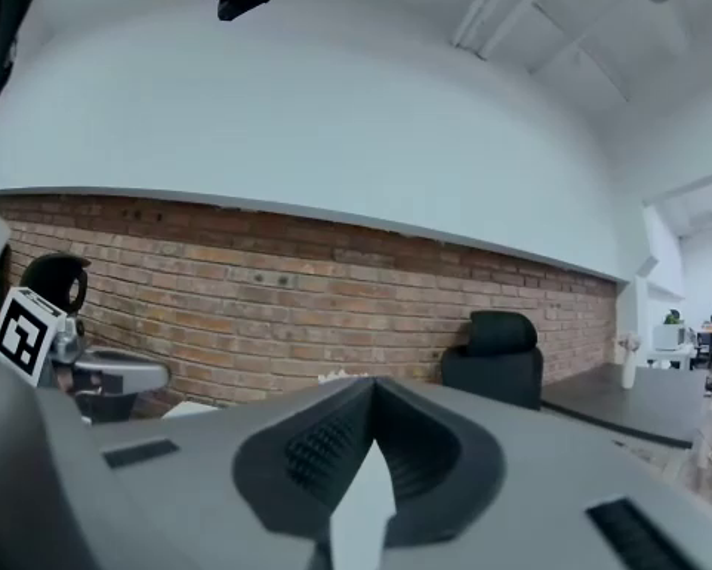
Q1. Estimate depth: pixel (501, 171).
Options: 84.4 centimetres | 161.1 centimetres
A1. 84.4 centimetres

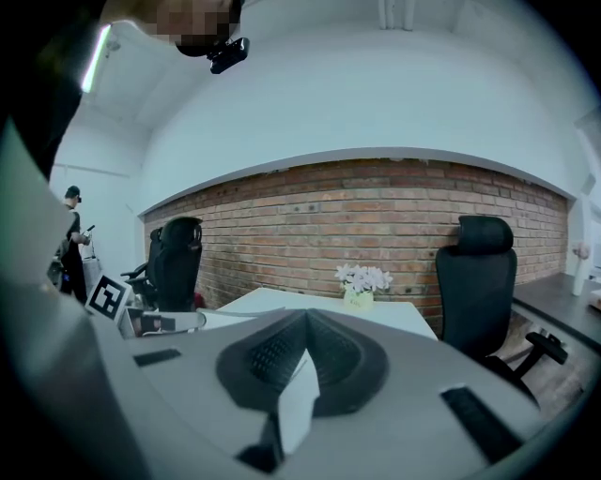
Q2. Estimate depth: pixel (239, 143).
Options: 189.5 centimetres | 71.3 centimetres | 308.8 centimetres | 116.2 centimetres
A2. 71.3 centimetres

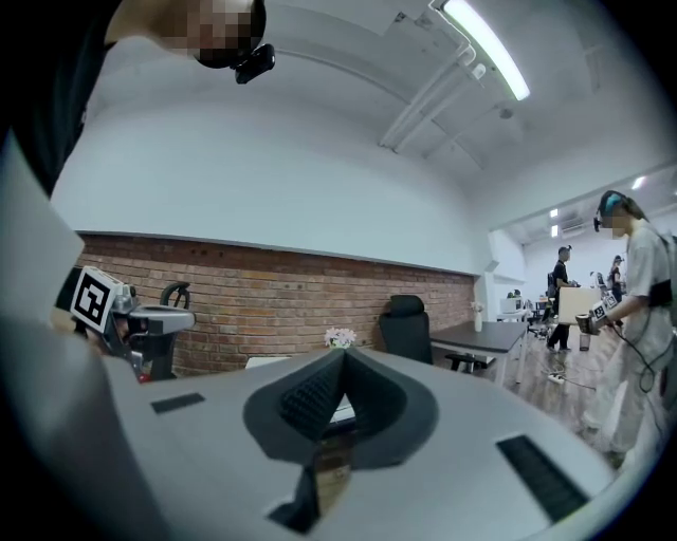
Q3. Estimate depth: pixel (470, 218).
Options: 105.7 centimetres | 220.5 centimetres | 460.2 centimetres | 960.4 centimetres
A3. 220.5 centimetres

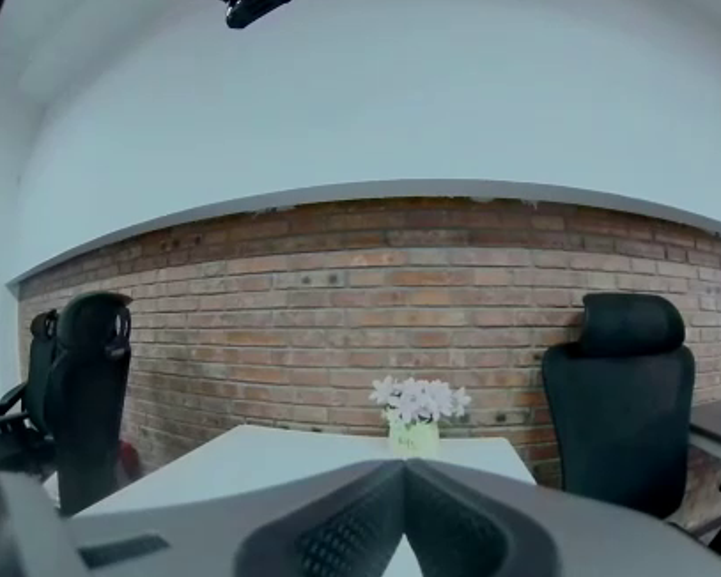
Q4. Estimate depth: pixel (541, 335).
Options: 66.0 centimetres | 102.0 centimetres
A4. 66.0 centimetres

